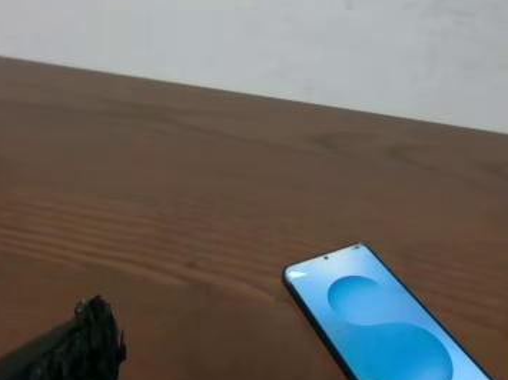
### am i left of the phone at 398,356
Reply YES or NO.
YES

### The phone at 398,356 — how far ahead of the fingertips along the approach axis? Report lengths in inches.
5.3 inches

